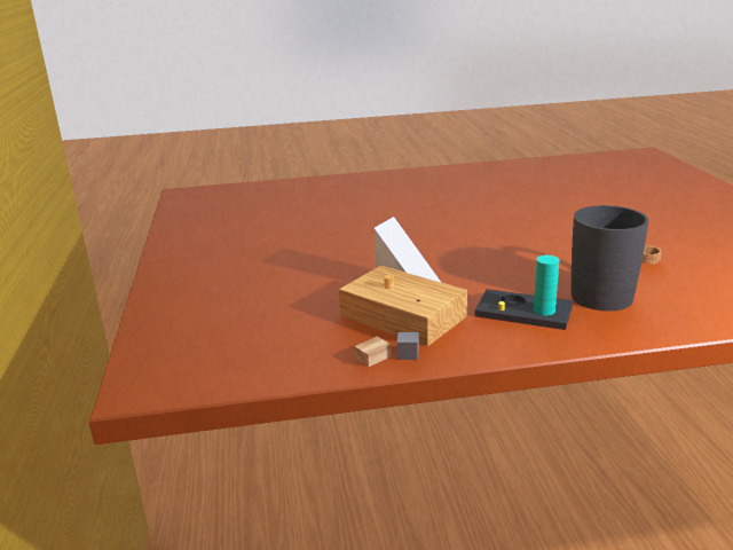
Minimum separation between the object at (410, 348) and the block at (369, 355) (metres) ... 0.007
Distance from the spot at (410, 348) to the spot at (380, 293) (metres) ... 0.093
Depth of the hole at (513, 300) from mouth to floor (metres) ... 0.008
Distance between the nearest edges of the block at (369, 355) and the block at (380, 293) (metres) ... 0.033
